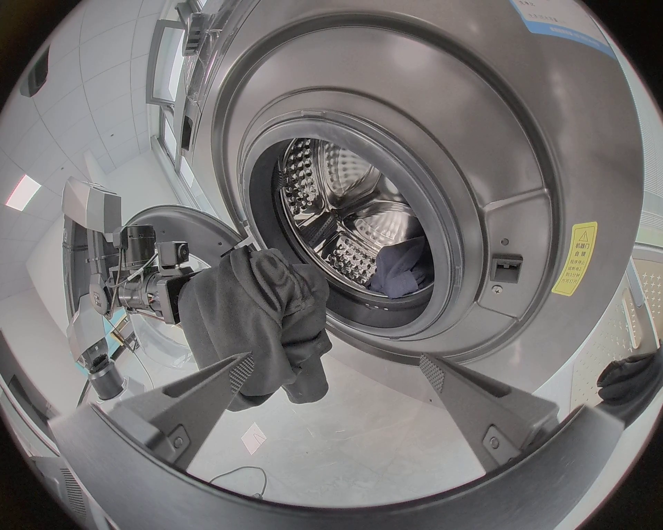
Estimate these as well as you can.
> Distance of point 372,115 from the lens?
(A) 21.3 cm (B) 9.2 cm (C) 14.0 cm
B
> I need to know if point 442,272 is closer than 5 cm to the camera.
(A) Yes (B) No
B
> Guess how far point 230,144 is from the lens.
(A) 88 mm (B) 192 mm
B
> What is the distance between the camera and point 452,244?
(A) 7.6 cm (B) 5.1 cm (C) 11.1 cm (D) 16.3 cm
C
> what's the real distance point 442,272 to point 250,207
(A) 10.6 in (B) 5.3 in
A
